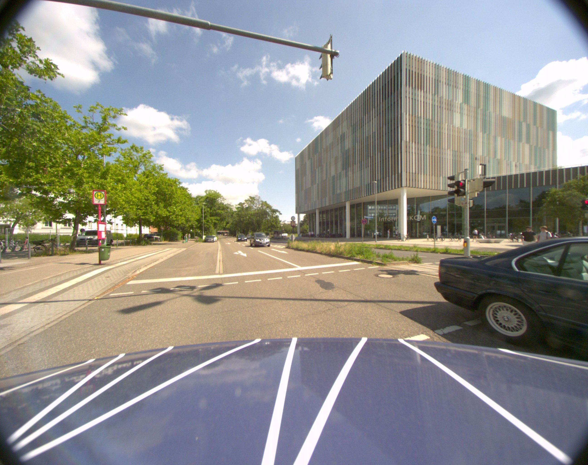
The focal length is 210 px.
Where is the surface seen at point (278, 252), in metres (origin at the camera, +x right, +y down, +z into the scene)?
(-1.42, 1.46, 17.19)

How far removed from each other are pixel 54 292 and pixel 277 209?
7192 centimetres

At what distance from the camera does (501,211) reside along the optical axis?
109ft

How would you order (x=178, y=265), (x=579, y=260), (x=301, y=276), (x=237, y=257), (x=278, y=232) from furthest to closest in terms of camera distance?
(x=278, y=232) → (x=237, y=257) → (x=178, y=265) → (x=301, y=276) → (x=579, y=260)

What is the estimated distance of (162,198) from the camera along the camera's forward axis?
2990 centimetres

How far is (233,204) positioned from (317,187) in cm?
2704

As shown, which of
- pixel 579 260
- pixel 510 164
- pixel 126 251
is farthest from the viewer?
pixel 510 164

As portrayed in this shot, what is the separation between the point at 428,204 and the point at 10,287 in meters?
47.5

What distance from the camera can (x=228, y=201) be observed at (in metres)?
66.4

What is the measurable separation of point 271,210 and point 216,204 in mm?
19377

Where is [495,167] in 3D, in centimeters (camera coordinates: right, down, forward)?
(3687, -1244, 3808)

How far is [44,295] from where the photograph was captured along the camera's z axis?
18.2 feet

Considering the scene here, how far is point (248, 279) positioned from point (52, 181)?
12.6 m

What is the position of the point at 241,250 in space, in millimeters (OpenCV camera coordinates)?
(-5358, 1533, 20476)

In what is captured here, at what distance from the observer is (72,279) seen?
6991 millimetres

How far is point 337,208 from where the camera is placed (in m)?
57.7

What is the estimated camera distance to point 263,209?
76.3 metres

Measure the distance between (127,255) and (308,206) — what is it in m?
52.1

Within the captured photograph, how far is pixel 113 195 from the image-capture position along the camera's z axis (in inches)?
548

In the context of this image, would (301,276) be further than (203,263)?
No

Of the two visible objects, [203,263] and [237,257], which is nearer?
[203,263]

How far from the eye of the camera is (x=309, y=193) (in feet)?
203

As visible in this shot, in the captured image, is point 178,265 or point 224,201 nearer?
point 178,265
